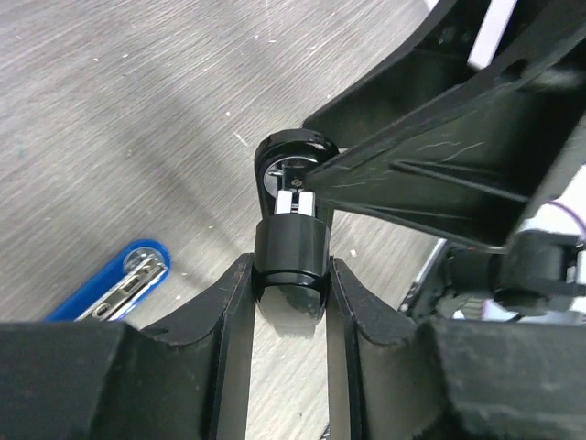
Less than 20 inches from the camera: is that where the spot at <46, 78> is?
yes
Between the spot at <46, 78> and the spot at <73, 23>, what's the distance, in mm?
approximately 48 millimetres
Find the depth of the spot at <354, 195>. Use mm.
approximately 141 millimetres
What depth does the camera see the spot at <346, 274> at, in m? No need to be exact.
approximately 0.12 metres
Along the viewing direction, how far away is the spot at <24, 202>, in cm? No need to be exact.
approximately 23 centimetres
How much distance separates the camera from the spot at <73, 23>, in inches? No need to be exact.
approximately 10 inches
